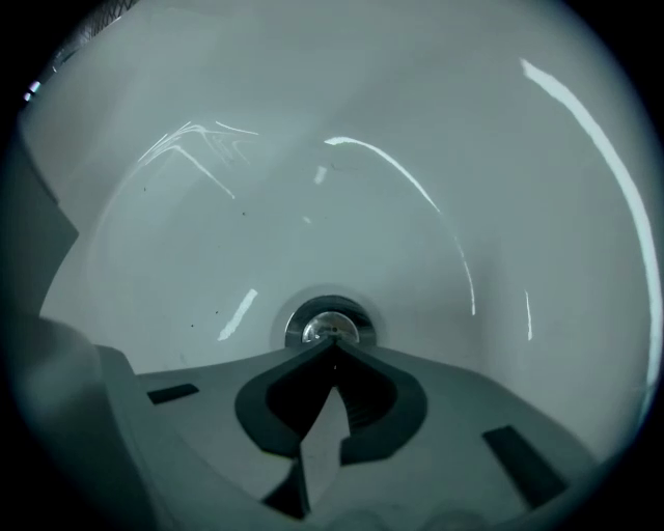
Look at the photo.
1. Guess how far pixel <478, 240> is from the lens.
11.6 cm
